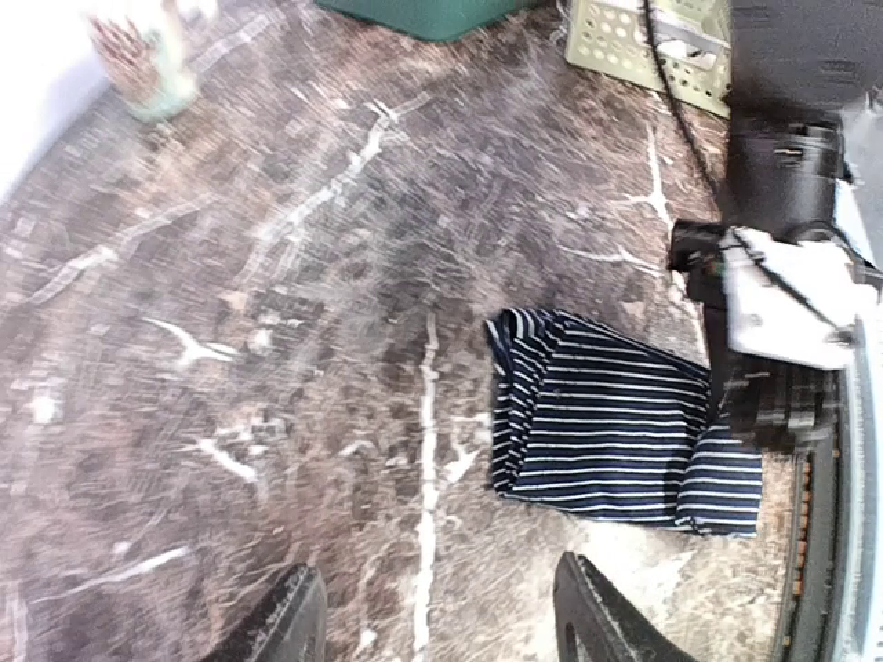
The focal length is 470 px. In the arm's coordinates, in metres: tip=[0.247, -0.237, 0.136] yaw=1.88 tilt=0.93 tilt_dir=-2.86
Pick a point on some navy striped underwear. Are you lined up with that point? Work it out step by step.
Navy striped underwear: pixel (604, 435)
Going straight down, the gripper lands at: (431, 579)
Offset right in the picture ≈ 0.090 m
Offset up in the picture ≈ 0.068 m
Picture right, in the arm's axes = (cos(yaw), sin(yaw)) = (cos(1.88), sin(1.88)) = (-0.304, 0.953)
Picture up, in the arm's axes = (-sin(yaw), cos(yaw)) = (-0.953, -0.304)
Move = offset right * picture right + offset up * picture up = 0.090 * (-0.304, 0.953) + 0.068 * (-0.953, -0.304) = (-0.092, 0.065) m
Goal = tip + move = (0.247, -0.237) + (-0.092, 0.065) = (0.155, -0.172) m
Distance to move = sqrt((-0.092)^2 + 0.065^2) = 0.113 m
Lined up (within 0.02 m)? 0.113 >= 0.02, so no
